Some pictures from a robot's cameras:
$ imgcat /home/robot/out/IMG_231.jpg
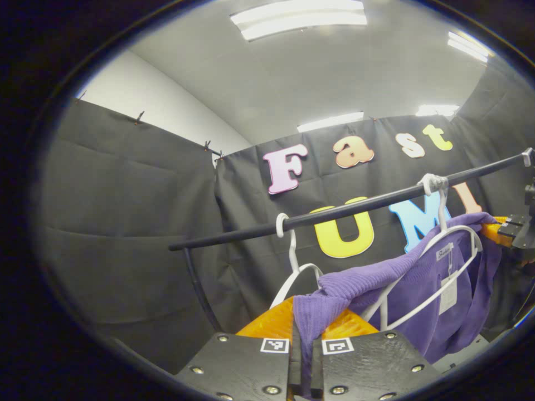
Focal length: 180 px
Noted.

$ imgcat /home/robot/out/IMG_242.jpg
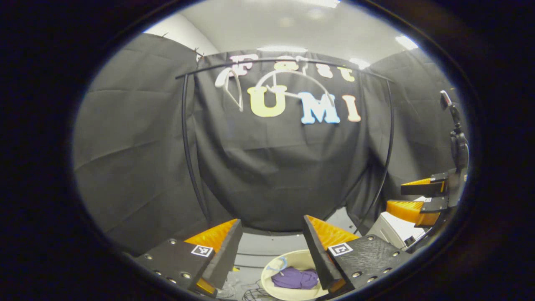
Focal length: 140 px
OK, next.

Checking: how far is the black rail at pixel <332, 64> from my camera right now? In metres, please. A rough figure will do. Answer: About 0.4 m
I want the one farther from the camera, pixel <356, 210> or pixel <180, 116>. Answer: Pixel <356, 210>
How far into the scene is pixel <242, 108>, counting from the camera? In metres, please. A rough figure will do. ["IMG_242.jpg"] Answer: About 1.1 m
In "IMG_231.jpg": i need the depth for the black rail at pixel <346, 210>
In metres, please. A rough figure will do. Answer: About 0.2 m
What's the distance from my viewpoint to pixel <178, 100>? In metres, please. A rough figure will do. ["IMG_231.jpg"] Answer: About 1.3 m
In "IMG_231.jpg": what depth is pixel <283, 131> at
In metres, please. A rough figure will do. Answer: About 2.7 m
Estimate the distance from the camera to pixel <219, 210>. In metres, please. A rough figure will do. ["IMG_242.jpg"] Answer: About 1.2 m
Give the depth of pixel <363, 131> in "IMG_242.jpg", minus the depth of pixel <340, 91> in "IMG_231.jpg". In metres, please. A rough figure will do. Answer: -0.7 m
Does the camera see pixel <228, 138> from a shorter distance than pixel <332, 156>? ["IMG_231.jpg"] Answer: No
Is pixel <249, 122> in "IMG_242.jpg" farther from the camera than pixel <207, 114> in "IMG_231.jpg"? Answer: No
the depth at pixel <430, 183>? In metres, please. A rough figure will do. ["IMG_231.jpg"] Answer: About 0.2 m
